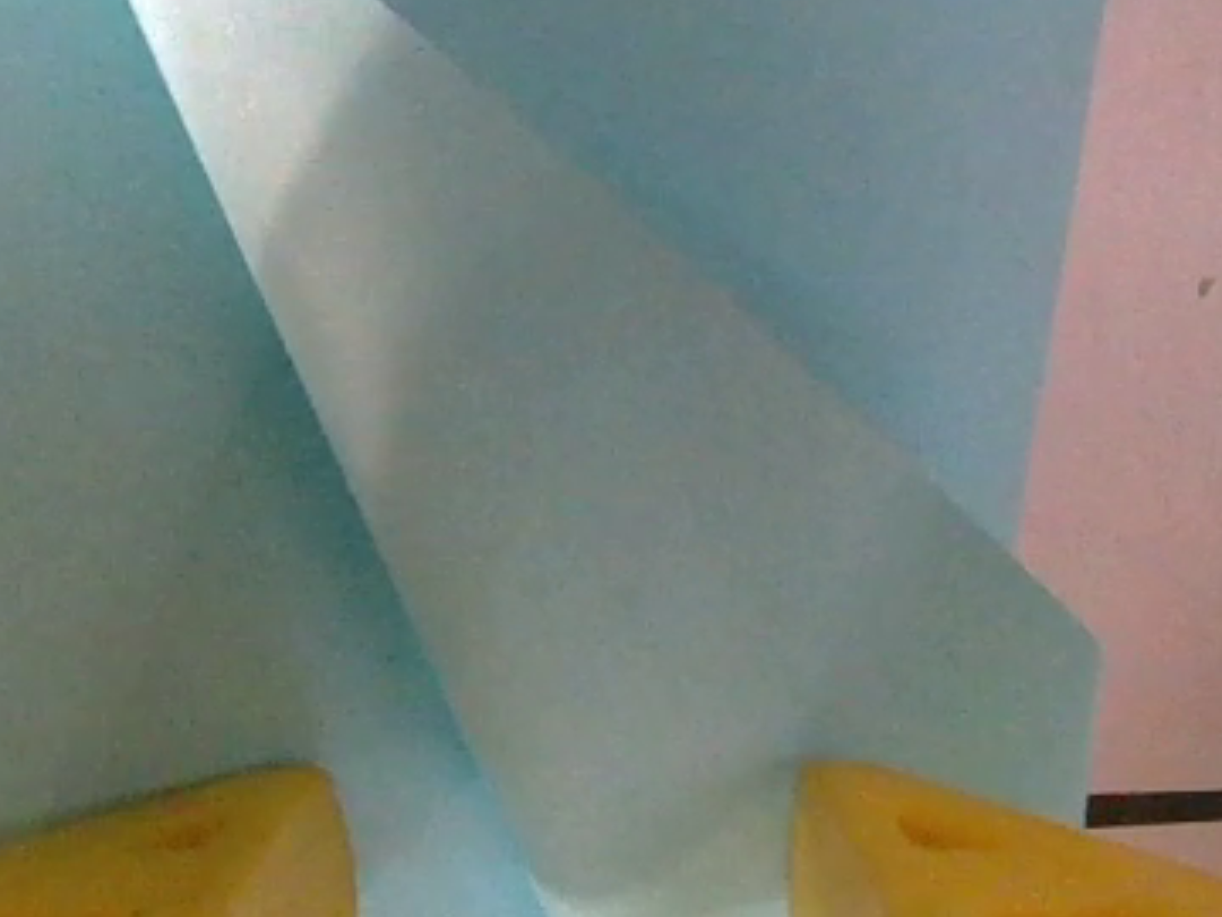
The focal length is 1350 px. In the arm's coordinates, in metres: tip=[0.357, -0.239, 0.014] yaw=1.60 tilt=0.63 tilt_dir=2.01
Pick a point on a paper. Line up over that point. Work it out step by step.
Paper: pixel (79, 579)
Spot straight below the gripper: (525, 802)
Offset right in the image: about -0.028 m
Offset up in the image: about 0.023 m
Image right, in the arm's axes = (cos(yaw), sin(yaw)) = (cos(1.60), sin(1.60)) = (-0.029, 1.000)
Image up, in the arm's axes = (-sin(yaw), cos(yaw)) = (-1.000, -0.029)
Move = offset right * image right + offset up * image up = -0.028 * (-0.029, 1.000) + 0.023 * (-1.000, -0.029) = (-0.022, -0.029) m
Target = tip + move = (0.357, -0.239) + (-0.022, -0.029) = (0.335, -0.268) m
Distance to move = sqrt((-0.022)^2 + (-0.029)^2) = 0.036 m
Lined up to begin with (within 0.02 m)? 0.036 >= 0.02, so no
